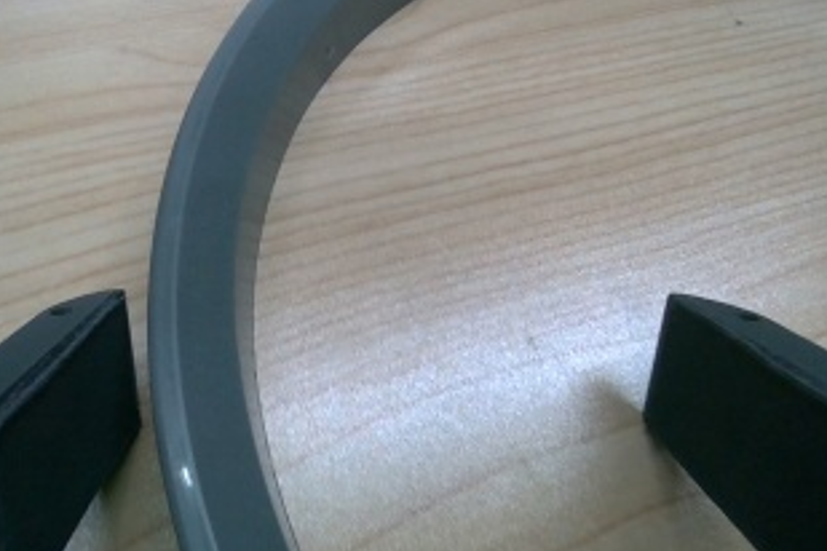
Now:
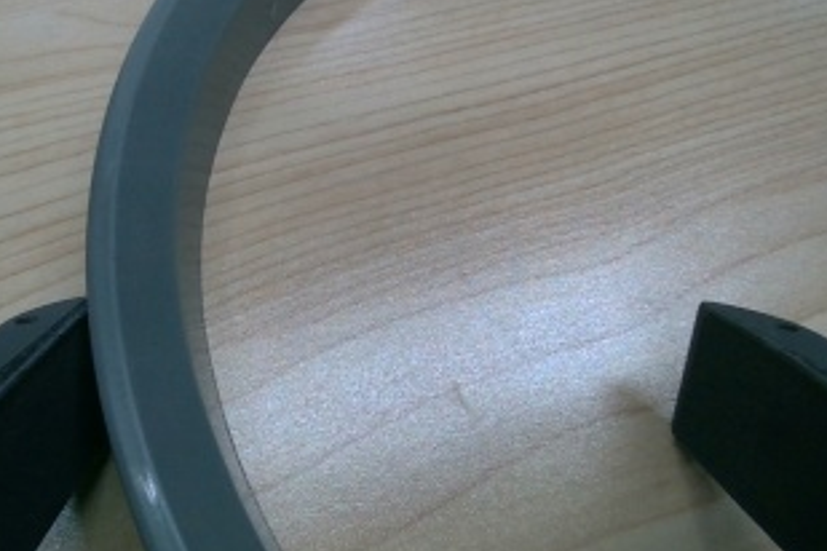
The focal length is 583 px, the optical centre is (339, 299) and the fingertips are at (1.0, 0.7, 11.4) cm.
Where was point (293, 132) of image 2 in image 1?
[352, 179]
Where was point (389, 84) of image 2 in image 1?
[451, 133]
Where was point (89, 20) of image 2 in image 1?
[149, 58]
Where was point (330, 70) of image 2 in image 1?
[391, 117]
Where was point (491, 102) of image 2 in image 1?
[556, 156]
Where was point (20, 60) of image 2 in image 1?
[80, 96]
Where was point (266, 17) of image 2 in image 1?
[322, 61]
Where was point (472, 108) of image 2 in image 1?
[537, 161]
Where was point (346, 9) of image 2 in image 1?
[405, 53]
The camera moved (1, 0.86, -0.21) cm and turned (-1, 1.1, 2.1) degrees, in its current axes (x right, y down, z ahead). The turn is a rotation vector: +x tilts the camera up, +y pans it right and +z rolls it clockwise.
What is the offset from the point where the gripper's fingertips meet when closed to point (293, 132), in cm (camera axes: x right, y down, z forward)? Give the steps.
In image 1: (352, 179)
Lens distortion: small
Without the rotation = (352, 179) rotated by (1, -1.1, -2.1) degrees = (336, 168)
Parallax in x = 336 - 293 = 43 px
Pixels from centre = 336 - 339 = -3 px
Depth = (focal length · move right - pixels from centre · move ahead) / parallax = (583 · 1 - (-3) · (-0.21)) / 43 = (583 - 0.63) / 43 = 582.37 / 43 = 13.5 cm
Right of the camera = (x - centre x) · depth / focal length = (293 - 339) · 13.5 / 583 = -1.1 cm
Down from the camera = (y - centre y) · depth / focal length = (132 - 299) · 13.5 / 583 = -3.9 cm
Offset = (right, down, depth) - fingertips = (-1.1, -3.9, 13.5) - (1.0, 0.7, 11.4) = (-2.1, -4.6, 2.1) cm
Between the fingers? no
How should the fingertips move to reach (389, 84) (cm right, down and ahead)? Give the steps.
In image 1: (451, 133)
Lens distortion: small
Without the rotation = (451, 133) rotated by (1, -1.1, -2.1) degrees = (434, 119)
Parallax in x = 434 - 389 = 45 px
Pixels from centre = 434 - 339 = 95 px
Depth = (focal length · move right - pixels from centre · move ahead) / parallax = (583 · 1 - 95 · (-0.21)) / 45 = (583 - (-19.95)) / 45 = 602.95 / 45 = 13.4 cm
Right of the camera = (x - centre x) · depth / focal length = (389 - 339) · 13.4 / 583 = 1.1 cm
Down from the camera = (y - centre y) · depth / focal length = (84 - 299) · 13.4 / 583 = -4.9 cm
Offset = (right, down, depth) - fingertips = (1.1, -4.9, 13.4) - (1.0, 0.7, 11.4) = (0.1, -5.6, 2.0) cm
Between the fingers? no
